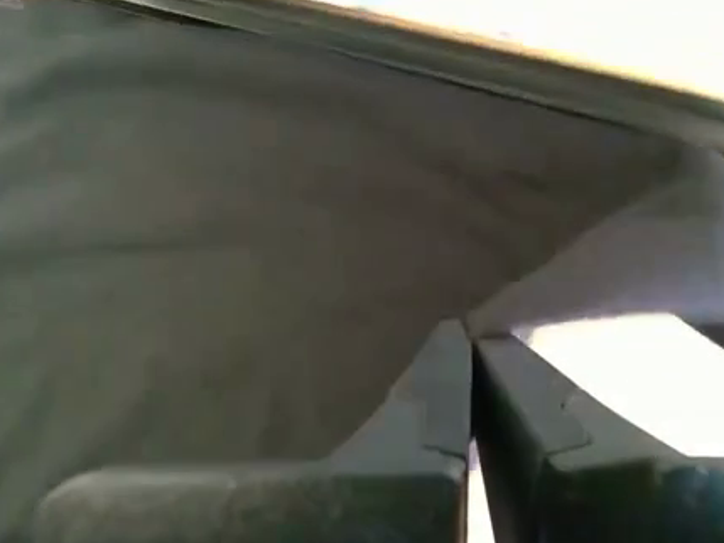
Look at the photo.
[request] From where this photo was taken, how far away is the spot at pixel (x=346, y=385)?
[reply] About 24.0 cm from the camera.
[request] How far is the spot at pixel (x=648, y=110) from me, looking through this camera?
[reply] Close to 21.4 cm.
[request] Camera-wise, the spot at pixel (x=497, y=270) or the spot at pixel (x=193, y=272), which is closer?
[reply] It looks like the spot at pixel (x=497, y=270) is nearer.
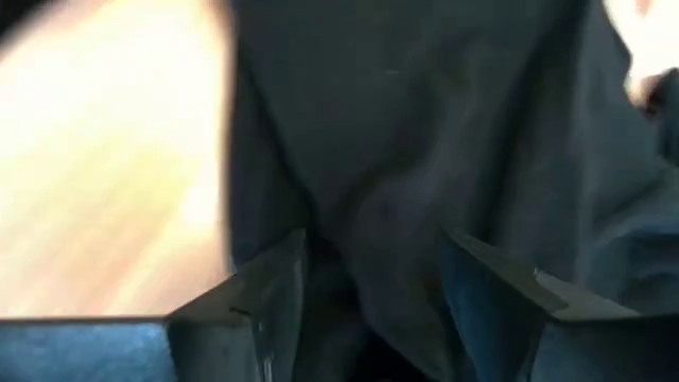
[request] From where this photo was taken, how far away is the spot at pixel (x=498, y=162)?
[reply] About 14.8 cm from the camera.
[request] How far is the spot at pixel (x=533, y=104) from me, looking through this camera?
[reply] Close to 15.3 cm.
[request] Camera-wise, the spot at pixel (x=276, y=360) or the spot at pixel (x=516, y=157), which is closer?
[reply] It looks like the spot at pixel (x=276, y=360) is nearer.
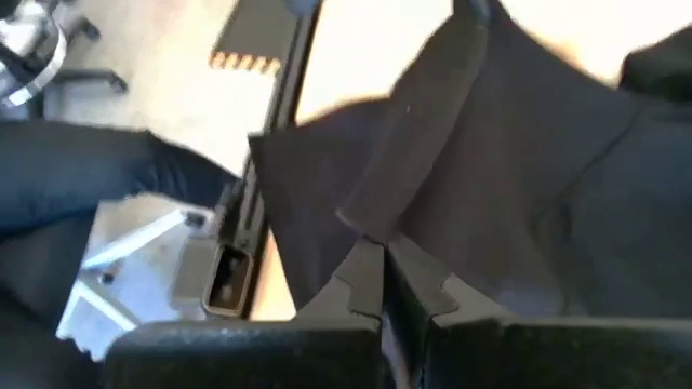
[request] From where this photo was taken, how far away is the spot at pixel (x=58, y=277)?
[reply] About 67.5 cm from the camera.
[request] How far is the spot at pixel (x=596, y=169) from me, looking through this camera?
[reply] Close to 25.1 cm.
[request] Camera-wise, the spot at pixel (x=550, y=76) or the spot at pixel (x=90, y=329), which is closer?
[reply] It looks like the spot at pixel (x=550, y=76) is nearer.
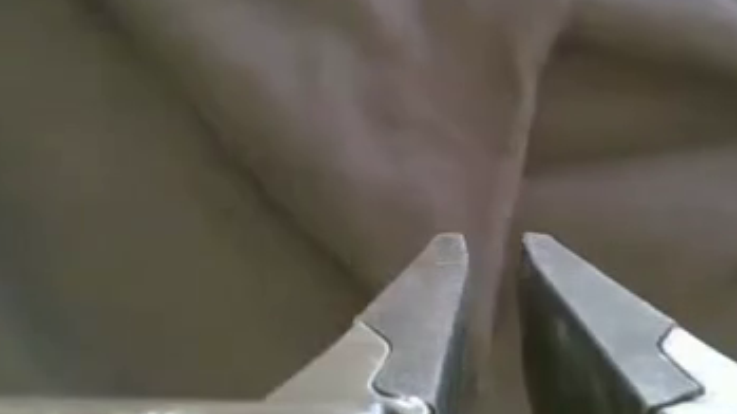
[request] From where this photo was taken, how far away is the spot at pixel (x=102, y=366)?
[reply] About 19.8 cm from the camera.
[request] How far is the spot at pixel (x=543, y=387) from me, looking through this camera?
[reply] Close to 8.8 cm.
